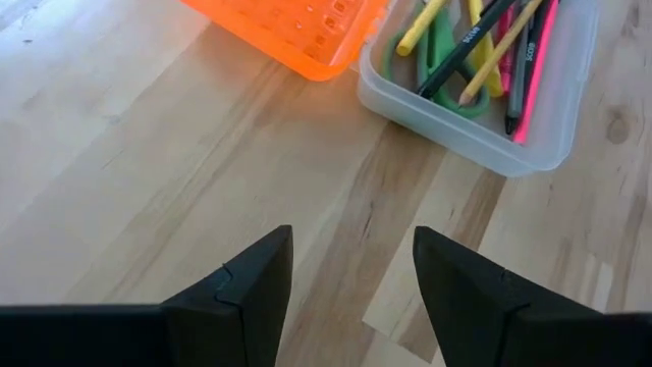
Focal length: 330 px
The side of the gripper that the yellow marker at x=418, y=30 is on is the right.
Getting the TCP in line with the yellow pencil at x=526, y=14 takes 13.5cm right and 9.2cm up.
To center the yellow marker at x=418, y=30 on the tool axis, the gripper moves 5.0cm right and 7.9cm up.
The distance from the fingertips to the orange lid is 16.8cm.
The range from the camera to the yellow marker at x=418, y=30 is 22.1cm.
